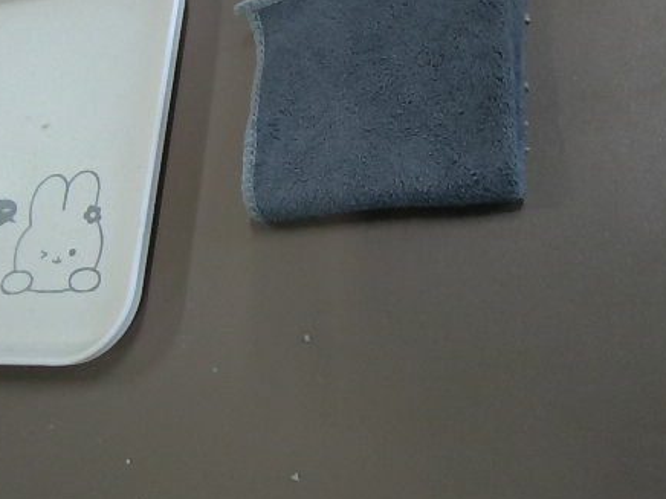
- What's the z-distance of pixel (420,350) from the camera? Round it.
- 28 centimeters
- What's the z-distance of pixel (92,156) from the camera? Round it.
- 37 centimeters
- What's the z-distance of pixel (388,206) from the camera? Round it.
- 29 centimeters
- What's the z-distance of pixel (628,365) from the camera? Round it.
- 25 centimeters
